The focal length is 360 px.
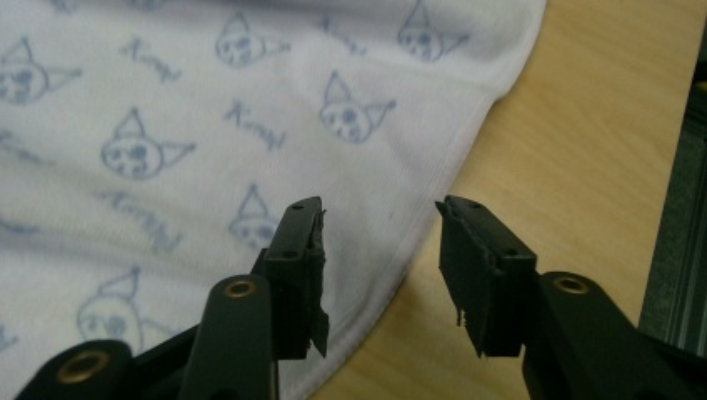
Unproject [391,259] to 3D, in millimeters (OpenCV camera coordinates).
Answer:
(11, 17, 105)

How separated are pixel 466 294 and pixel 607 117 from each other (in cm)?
13.7

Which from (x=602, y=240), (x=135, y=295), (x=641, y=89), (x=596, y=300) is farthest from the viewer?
(x=641, y=89)

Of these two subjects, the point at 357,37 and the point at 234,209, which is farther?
the point at 357,37

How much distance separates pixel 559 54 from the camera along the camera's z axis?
17.4 centimetres

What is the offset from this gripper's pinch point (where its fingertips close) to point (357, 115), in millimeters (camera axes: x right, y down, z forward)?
(-7, -36, 16)

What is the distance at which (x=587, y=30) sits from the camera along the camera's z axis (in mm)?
183

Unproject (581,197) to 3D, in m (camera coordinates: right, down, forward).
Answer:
(0.093, -0.001, 0.147)

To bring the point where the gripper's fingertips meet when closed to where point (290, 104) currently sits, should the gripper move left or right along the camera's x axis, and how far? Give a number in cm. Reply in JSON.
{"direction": "left", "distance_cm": 3.0}

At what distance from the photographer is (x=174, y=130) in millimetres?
110

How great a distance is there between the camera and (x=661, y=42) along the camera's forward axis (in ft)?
0.606

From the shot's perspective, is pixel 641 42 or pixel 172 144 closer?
pixel 172 144

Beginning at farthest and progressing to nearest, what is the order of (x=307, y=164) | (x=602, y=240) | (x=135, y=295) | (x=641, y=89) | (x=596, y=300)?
(x=641, y=89), (x=602, y=240), (x=307, y=164), (x=135, y=295), (x=596, y=300)

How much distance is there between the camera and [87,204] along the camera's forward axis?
0.098 meters

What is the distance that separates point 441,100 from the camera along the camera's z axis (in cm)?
13.5

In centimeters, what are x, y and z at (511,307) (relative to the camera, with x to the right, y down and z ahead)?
(3.0, 2.1, 6.9)

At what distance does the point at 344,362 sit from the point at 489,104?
0.376ft

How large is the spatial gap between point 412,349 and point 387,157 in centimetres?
6.5

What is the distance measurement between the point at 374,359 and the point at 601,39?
18.9 centimetres

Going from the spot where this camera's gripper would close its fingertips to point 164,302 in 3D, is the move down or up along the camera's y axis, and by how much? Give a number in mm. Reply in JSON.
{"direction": "down", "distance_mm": 20}

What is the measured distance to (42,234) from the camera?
0.313 ft

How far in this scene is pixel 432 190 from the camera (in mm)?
113

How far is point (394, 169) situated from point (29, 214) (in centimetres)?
10.4

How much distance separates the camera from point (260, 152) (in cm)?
11.1

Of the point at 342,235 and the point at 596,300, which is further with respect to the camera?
the point at 342,235

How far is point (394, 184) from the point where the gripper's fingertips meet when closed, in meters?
0.013

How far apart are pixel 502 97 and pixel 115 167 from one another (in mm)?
149
